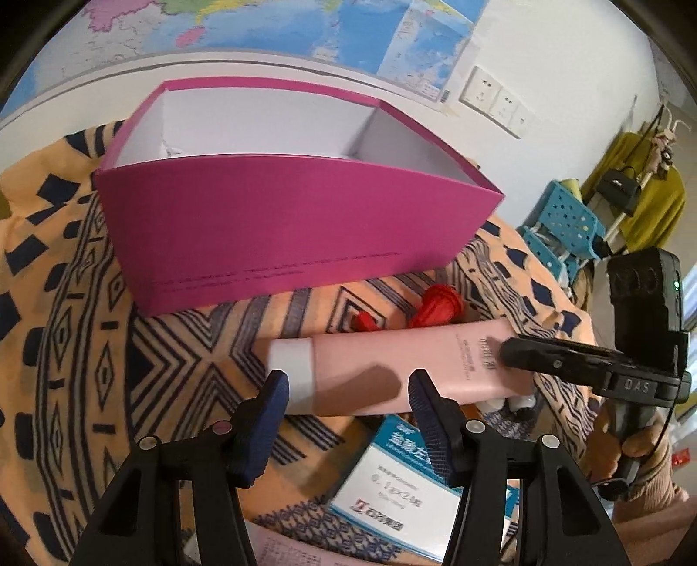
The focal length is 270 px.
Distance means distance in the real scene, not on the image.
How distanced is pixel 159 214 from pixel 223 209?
0.03 m

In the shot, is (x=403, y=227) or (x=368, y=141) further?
(x=368, y=141)

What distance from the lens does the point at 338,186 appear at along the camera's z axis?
0.420ft

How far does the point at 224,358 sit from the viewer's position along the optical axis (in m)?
0.14

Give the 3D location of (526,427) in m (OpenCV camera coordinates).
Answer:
(0.155, 0.106, 0.180)

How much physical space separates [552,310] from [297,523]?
403 millimetres

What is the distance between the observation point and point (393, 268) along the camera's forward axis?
230 mm

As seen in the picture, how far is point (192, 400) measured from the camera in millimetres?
123

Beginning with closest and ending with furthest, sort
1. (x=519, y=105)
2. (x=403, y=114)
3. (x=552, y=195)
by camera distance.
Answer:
(x=403, y=114)
(x=519, y=105)
(x=552, y=195)

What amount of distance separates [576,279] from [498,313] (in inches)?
40.75

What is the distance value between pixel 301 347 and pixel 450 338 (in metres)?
0.09

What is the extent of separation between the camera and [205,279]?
0.14 metres

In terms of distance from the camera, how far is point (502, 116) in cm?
40.0

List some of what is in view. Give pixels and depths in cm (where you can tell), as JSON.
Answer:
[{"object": "open magenta box", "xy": [283, 227], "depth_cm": 13.6}, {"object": "pink tube", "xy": [404, 374]}]

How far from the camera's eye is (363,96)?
284mm

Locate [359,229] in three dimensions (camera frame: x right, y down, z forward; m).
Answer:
(0.006, -0.049, 0.165)

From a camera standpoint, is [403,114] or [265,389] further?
[403,114]

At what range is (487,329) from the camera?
0.517ft
